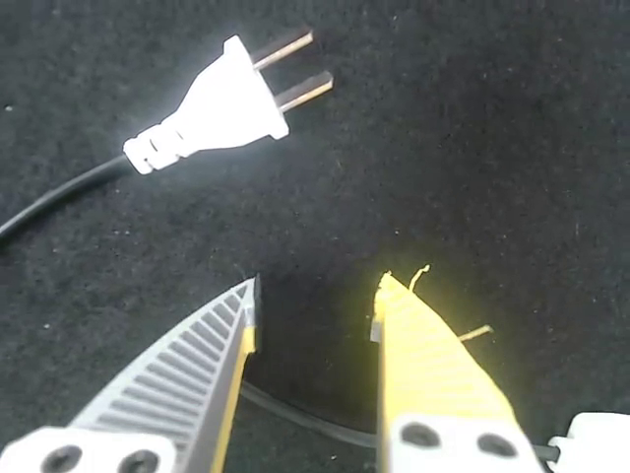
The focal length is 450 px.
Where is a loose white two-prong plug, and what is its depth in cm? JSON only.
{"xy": [221, 103], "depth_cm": 10.7}
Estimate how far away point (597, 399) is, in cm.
15.6
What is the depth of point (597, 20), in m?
0.140
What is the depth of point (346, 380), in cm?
13.8
